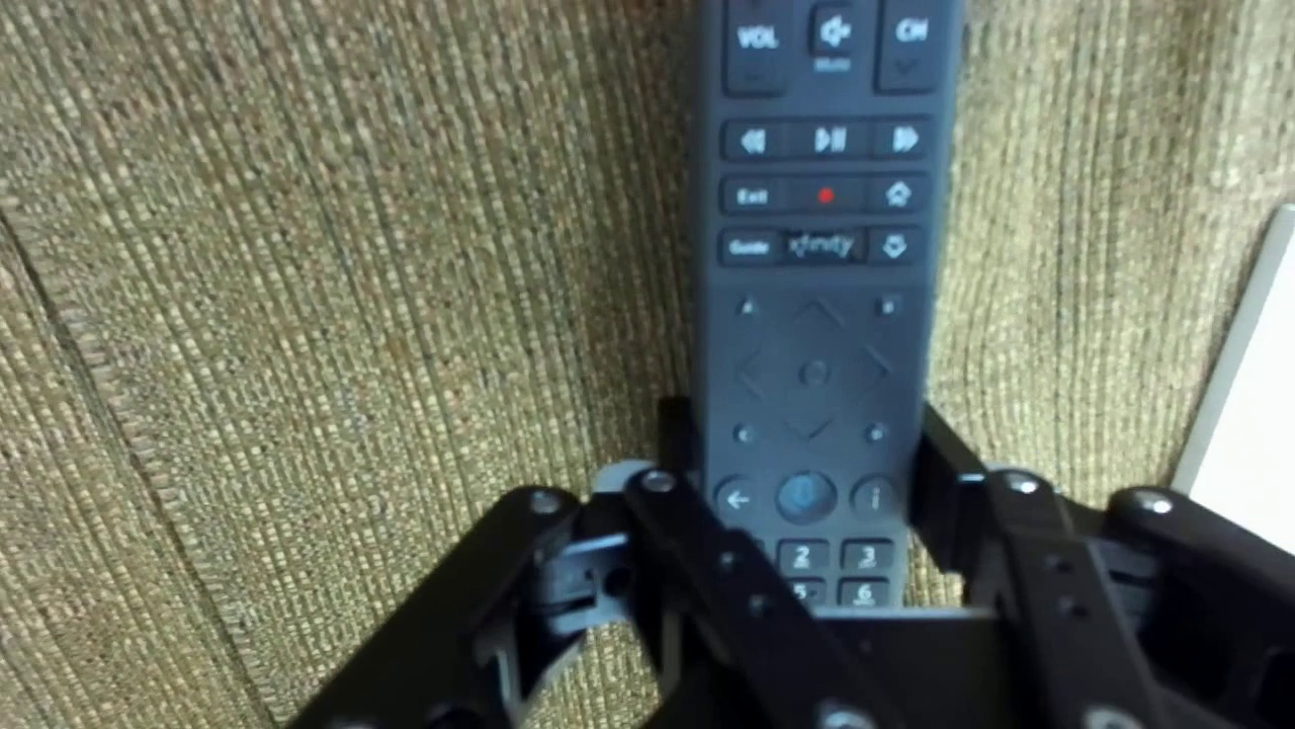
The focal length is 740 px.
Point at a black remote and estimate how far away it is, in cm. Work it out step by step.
Position in the image: (819, 334)
Endpoints: (696, 299), (932, 305)
Span in the image = √((932 − 696)² + (305 − 299)²) = 236 px
Physical span ≈ 4.4 cm
Distance from the camera = focal length × physical span ÷ span in the image = 740 × 4.4 ÷ 236 = 13.8 cm
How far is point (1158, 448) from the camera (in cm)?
19.0
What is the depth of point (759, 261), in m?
0.14
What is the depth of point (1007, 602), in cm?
9.4
